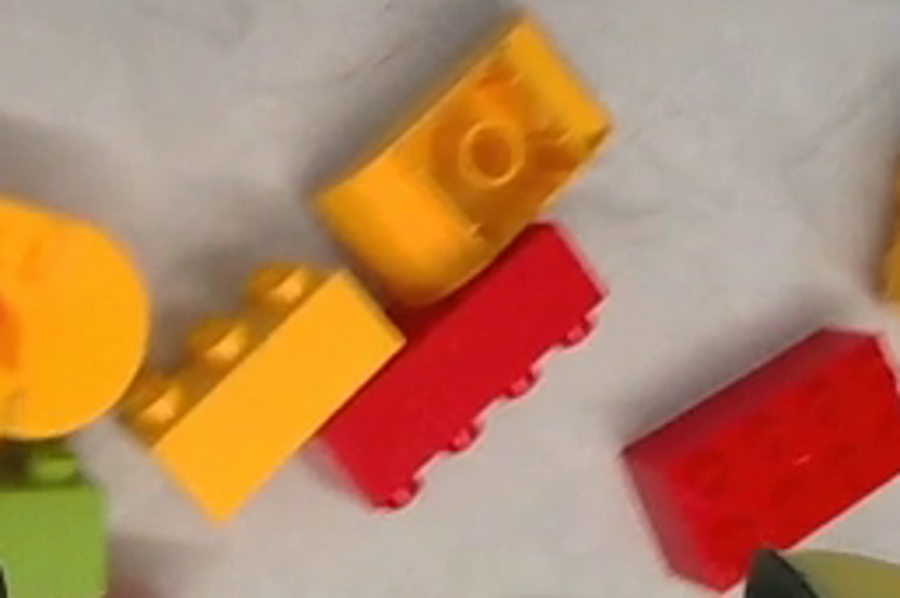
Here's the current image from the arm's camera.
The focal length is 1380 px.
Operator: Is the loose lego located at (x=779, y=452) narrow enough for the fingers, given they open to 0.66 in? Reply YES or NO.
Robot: NO
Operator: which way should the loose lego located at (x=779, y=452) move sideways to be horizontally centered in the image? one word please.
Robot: left
